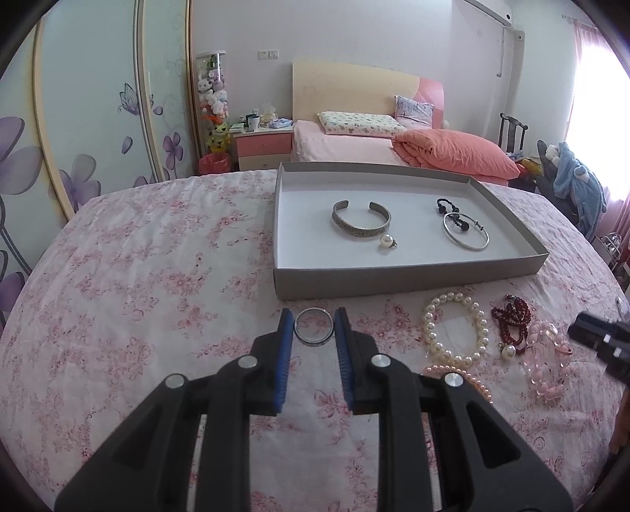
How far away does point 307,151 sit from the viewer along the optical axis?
1338 mm

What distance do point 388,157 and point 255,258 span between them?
4.424ft

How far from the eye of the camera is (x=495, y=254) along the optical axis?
24.0 centimetres

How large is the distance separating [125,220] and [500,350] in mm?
472

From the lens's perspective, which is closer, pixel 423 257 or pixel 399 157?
pixel 423 257

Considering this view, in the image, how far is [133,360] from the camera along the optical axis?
134 mm

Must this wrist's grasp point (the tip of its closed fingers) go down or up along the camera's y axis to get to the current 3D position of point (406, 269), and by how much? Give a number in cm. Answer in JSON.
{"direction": "up", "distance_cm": 2.5}

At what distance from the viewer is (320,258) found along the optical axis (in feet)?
0.737

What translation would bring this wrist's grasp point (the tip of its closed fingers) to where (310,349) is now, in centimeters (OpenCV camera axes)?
(-0.2, 2.9, 2.8)

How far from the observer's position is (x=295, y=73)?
158.8cm

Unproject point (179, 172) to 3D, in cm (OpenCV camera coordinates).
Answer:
(-101.7, -63.7, 154.4)

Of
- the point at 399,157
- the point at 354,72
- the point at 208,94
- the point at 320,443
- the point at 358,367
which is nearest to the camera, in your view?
the point at 358,367

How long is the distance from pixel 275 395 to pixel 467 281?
8.29 inches

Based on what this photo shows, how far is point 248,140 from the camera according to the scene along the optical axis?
1.679m

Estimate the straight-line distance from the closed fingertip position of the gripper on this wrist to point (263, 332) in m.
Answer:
0.056

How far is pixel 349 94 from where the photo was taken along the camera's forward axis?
175.5cm

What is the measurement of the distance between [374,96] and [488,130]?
166.7 cm

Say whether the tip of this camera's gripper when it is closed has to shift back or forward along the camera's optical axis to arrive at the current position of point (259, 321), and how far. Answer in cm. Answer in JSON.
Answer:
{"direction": "forward", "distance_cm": 4.3}

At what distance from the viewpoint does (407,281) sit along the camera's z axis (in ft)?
0.604

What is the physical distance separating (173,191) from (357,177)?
0.288 metres

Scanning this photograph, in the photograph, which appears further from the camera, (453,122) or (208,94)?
(453,122)

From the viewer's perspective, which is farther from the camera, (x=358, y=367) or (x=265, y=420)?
(x=265, y=420)

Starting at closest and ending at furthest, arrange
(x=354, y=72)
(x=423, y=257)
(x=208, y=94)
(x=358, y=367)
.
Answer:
1. (x=358, y=367)
2. (x=423, y=257)
3. (x=208, y=94)
4. (x=354, y=72)

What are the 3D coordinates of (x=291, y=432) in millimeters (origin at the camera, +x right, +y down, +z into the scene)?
(-14, 104, 116)

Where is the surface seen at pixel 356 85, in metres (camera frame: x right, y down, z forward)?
(0.366, -1.495, 1.704)

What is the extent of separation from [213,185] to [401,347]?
0.334 meters

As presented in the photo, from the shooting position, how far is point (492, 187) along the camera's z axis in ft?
1.352
